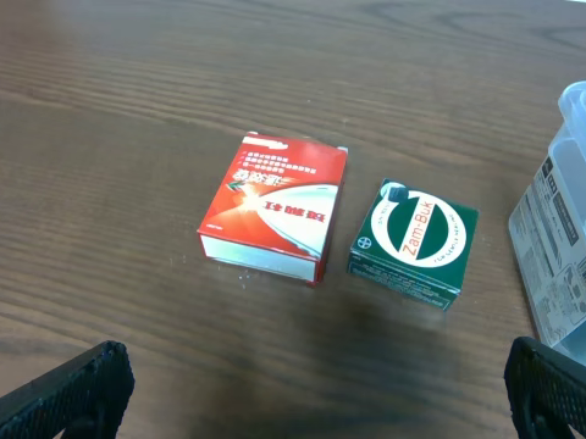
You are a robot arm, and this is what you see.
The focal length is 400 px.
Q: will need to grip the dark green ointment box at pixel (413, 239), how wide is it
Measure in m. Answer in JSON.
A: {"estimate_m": 0.061}
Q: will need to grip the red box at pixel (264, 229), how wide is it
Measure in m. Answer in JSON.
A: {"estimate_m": 0.069}
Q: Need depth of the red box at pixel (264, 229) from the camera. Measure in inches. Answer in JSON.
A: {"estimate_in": 8.8}
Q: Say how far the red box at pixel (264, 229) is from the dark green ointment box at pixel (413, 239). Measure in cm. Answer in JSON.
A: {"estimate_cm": 8.5}
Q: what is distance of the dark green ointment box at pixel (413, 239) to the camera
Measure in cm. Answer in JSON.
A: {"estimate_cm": 22.7}
